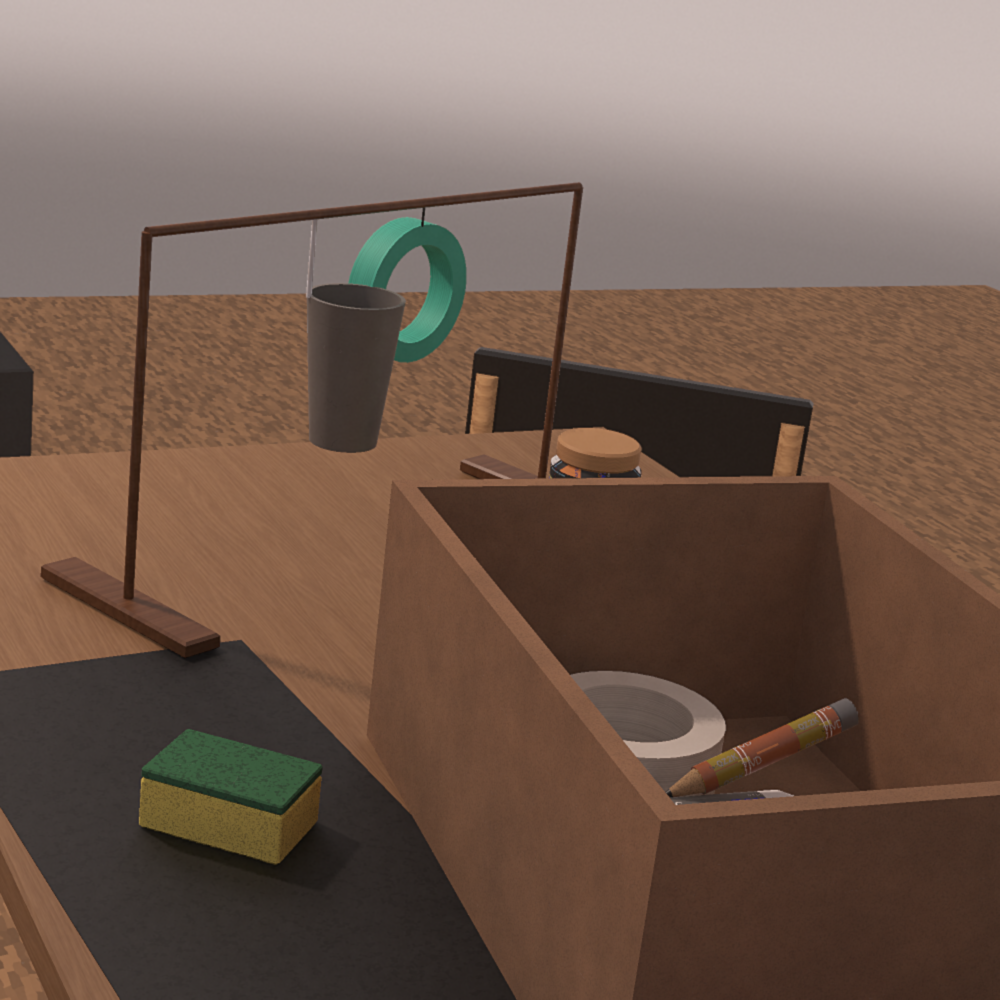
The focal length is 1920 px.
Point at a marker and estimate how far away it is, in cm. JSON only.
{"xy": [767, 749], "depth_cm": 107.5}
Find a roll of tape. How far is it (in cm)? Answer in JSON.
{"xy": [441, 286], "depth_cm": 148.5}
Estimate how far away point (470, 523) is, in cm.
115.6
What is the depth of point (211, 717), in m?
1.20
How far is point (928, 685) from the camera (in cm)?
112.5
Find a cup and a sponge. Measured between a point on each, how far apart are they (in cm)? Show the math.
Cup: at (350, 362), depth ≈ 136.2 cm
Sponge: at (230, 796), depth ≈ 104.0 cm
Gap in the image plane ≈ 26.1 cm
Depth gap = 136.2 - 104.0 = 32.2 cm
Straight-line distance = √(gap in the image plane² + depth gap²) = √(26.1² + 32.2²) = 41.4 cm
